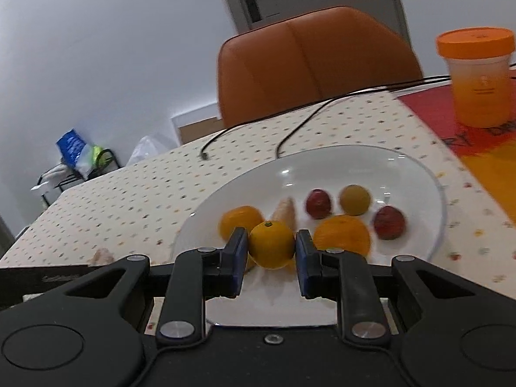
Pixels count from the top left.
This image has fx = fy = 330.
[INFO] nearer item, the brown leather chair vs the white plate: The white plate.
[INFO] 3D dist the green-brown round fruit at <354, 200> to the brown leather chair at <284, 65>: 50 cm.
